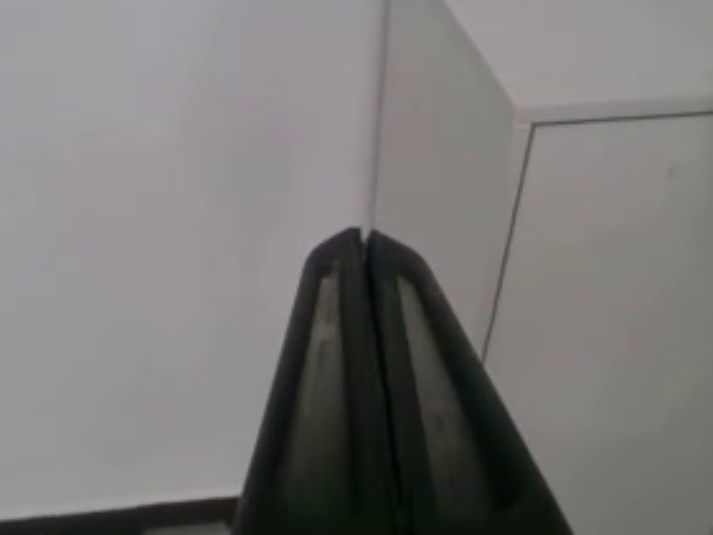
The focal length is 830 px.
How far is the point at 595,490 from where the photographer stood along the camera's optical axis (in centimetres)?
66.2

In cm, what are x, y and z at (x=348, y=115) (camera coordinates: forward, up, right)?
(75.4, 13.7, -0.8)

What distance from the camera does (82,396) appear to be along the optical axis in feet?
3.010

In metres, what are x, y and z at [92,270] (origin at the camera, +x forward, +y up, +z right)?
(0.806, -0.002, -0.262)

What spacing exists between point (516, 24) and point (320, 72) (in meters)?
0.253

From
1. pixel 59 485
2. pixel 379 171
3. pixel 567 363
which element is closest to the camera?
pixel 567 363

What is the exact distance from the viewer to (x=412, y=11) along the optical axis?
0.608 meters

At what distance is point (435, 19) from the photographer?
558 millimetres

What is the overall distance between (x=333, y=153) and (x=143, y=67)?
0.191 metres

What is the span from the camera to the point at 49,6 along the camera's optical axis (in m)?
0.639

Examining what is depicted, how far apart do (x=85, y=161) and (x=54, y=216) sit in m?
0.069

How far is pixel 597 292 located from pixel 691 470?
0.846 ft

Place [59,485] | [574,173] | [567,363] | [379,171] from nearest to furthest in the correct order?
[574,173], [567,363], [379,171], [59,485]

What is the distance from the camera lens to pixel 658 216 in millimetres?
476

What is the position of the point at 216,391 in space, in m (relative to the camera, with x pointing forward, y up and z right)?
(0.954, -0.145, -0.163)

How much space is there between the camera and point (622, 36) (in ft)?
1.592

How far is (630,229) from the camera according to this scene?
0.478 m

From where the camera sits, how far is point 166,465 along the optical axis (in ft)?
3.349

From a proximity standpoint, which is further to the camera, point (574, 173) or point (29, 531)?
point (29, 531)

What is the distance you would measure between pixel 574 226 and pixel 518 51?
0.102 meters

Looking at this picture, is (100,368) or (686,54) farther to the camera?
(100,368)

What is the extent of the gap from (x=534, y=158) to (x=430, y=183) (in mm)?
167

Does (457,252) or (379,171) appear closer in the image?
(457,252)
